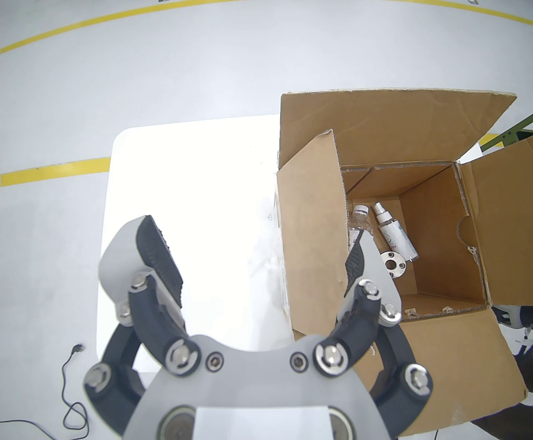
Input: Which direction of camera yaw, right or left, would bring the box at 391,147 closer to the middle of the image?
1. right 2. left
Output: 1.
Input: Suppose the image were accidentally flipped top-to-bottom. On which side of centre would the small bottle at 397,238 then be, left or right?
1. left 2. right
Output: 2.
